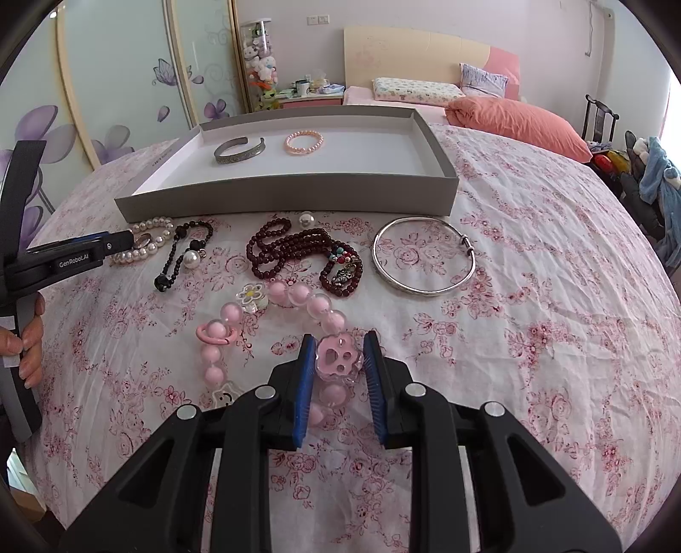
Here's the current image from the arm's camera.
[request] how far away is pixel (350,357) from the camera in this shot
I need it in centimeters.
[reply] The depth is 11.7 centimeters.
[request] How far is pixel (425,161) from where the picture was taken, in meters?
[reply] Somewhere near 0.243 meters.
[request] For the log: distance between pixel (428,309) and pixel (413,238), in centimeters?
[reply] That's roughly 5.7 centimeters.
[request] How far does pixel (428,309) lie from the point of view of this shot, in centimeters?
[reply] Maybe 14.0 centimeters.
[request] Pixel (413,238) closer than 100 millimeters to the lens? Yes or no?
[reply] No.
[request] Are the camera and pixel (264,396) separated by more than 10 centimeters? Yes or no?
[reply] No.
